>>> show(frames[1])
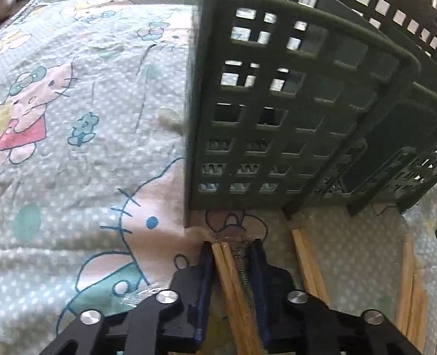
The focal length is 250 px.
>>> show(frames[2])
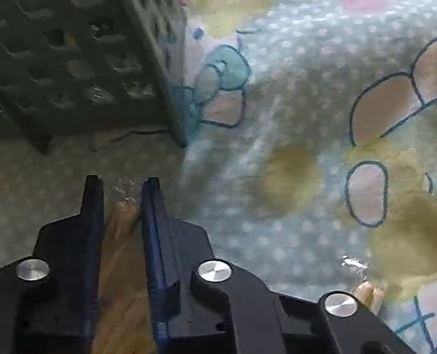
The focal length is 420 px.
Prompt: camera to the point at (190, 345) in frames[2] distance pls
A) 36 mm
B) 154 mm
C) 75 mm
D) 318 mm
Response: C

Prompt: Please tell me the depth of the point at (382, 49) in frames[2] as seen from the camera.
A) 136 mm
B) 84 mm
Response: A

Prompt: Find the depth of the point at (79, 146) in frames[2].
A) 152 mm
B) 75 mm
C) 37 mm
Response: A

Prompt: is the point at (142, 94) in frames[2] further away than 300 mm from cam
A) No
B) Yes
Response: A

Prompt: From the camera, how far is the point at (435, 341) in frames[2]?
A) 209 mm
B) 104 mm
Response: B

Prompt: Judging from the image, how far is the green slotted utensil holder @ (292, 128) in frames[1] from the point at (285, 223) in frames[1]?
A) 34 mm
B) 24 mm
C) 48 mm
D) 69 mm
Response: D

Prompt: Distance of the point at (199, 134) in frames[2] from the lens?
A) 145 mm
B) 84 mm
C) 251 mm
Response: A

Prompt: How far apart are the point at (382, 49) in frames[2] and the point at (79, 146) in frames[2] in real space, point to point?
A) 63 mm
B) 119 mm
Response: B

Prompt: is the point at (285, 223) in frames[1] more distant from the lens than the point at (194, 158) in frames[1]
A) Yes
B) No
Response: A

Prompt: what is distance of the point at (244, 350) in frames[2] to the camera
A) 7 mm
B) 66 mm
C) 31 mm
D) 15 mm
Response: B

